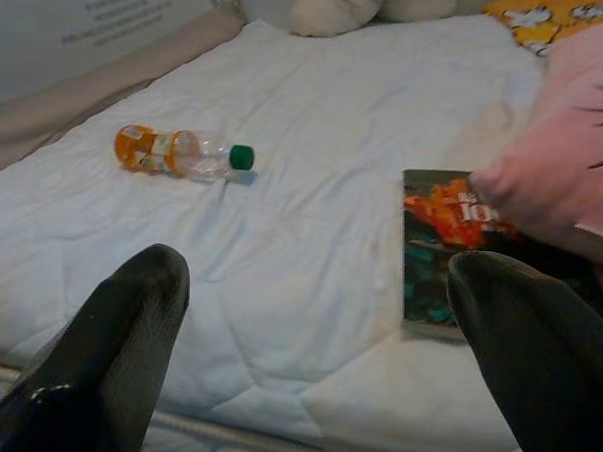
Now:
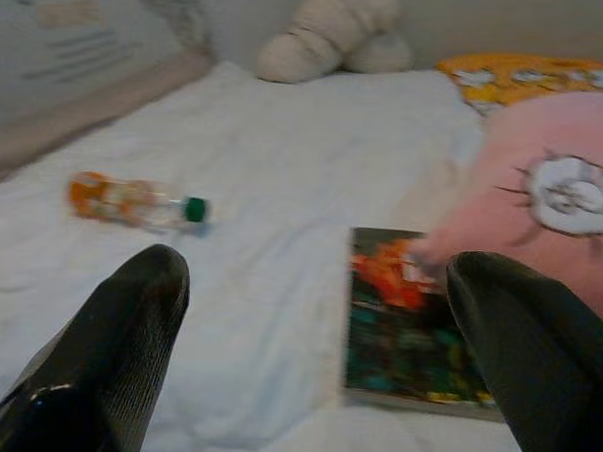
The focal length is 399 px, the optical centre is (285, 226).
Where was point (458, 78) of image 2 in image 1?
[509, 19]
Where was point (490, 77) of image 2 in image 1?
[545, 15]
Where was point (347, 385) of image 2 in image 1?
[407, 319]
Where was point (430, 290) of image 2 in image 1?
[491, 227]
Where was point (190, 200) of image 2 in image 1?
[235, 148]
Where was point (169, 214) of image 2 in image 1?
[215, 163]
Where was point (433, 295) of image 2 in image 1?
[494, 233]
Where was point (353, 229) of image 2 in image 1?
[405, 172]
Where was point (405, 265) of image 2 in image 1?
[463, 204]
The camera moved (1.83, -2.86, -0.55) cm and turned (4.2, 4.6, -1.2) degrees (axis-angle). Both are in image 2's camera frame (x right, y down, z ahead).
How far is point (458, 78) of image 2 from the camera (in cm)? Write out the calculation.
Match in image 1: (509, 19)
Lens distortion: small
Without the rotation = (509, 19) rotated by (-4.2, -4.6, 1.2) degrees = (466, 66)
Shift in y = 66 − 78 = -12 px
Pixels from centre = 66 − 226 = -160 px
Depth = (focal length × move down − pixels from centre × move ahead) ÷ shift = (399 × (-2.86) − (-160) × (-0.55)) ÷ (-12) = (-1141.14 − 88) ÷ (-12) = -1229.14 ÷ (-12) = 102.4 cm
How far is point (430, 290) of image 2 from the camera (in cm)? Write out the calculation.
Match in image 1: (491, 227)
Lens distortion: small
Without the rotation = (491, 227) rotated by (-4.2, -4.6, 1.2) degrees = (452, 260)
Shift in y = 260 − 290 = -30 px
Pixels from centre = 260 − 226 = 34 px
Depth = (focal length × move down − pixels from centre × move ahead) ÷ shift = (399 × (-2.86) − 34 × (-0.55)) ÷ (-30) = (-1141.14 − (-18.7)) ÷ (-30) = -1122.44 ÷ (-30) = 37.4 cm
